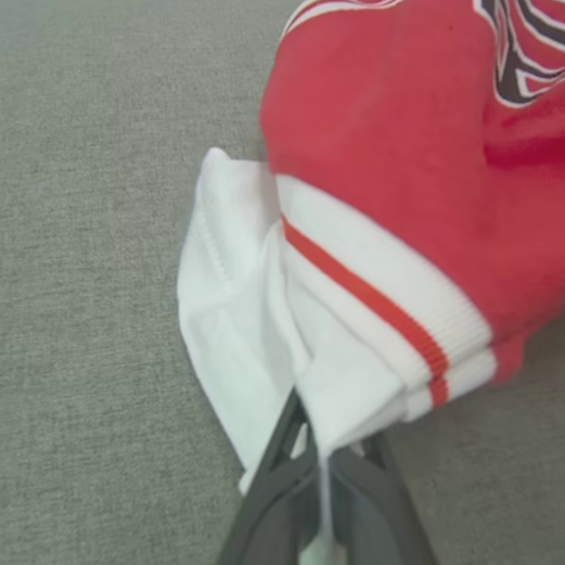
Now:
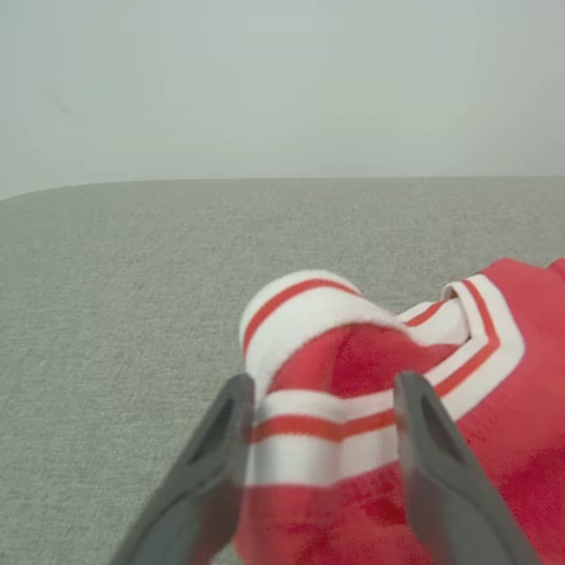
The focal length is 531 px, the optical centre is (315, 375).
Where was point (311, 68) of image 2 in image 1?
out of view
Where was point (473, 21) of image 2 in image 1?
out of view
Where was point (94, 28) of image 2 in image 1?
out of view
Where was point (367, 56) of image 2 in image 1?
out of view
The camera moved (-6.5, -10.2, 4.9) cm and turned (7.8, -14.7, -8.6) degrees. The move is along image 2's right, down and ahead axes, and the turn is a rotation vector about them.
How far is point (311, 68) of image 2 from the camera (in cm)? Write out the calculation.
In image 1: out of view, so can't triangulate
Estimated depth ≈ 48.0 cm
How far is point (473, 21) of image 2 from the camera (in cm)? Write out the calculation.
In image 1: out of view, so can't triangulate
Estimated depth ≈ 44.6 cm
